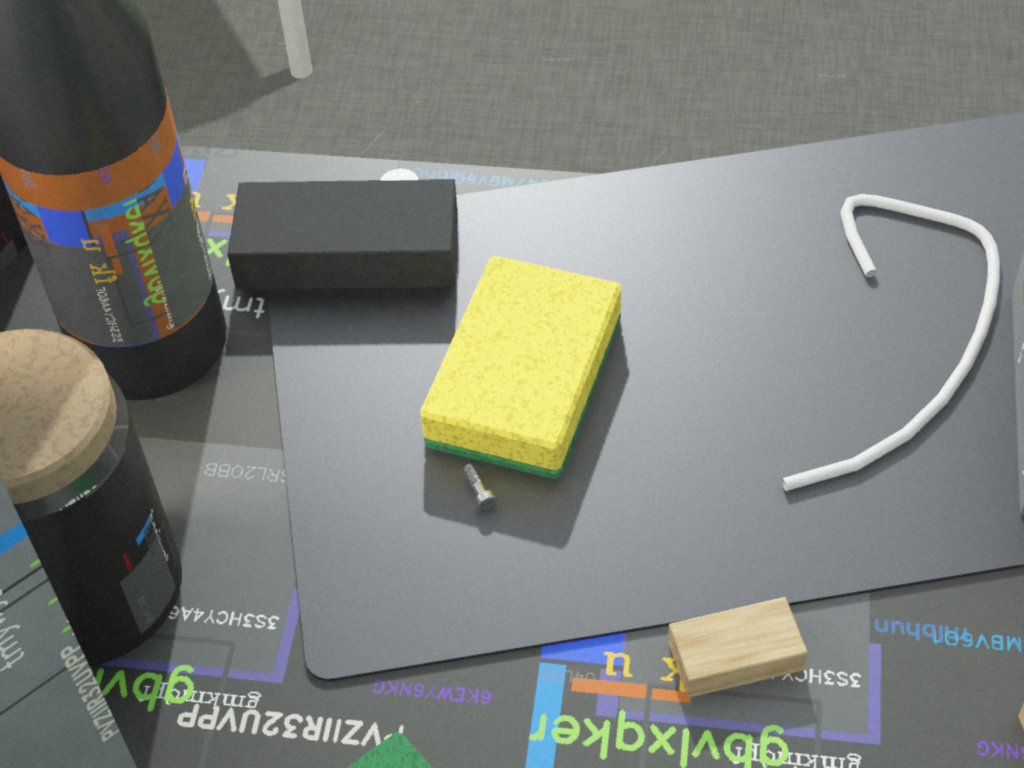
The sponge at 522,367 lies at roughly 79.2cm from the camera.
The bolt at 481,492 lies at roughly 77.4cm from the camera.
The block at 737,647 lies at roughly 71.4cm from the camera.
The box at 344,234 lies at roughly 84.7cm from the camera.
The surface at 202,344 lies at roughly 82.0cm from the camera.
The surface at 166,476 lies at roughly 79.8cm from the camera.
The distance between the camera and the surface at 90,582 comes out to 68.8cm.
